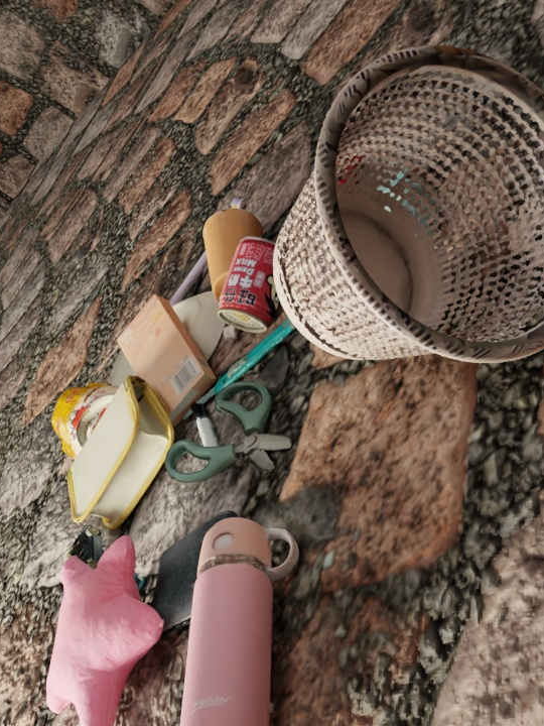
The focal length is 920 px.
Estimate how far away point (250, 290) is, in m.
1.024
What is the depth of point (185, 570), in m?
0.868
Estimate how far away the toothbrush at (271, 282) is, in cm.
110.5
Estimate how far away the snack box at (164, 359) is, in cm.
114.5
